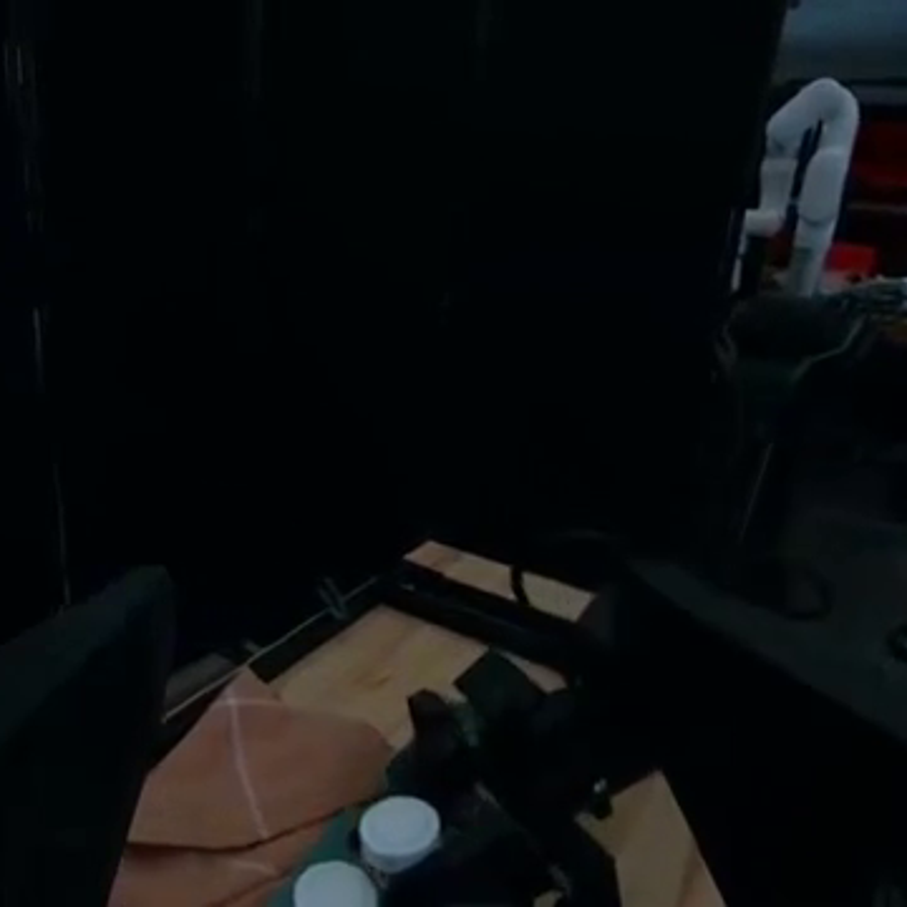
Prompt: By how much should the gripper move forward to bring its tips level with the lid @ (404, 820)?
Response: 26.9 centimetres

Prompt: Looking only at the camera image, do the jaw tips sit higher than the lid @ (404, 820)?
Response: yes

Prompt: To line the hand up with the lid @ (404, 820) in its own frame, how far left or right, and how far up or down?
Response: right 3.0 centimetres, down 29.4 centimetres

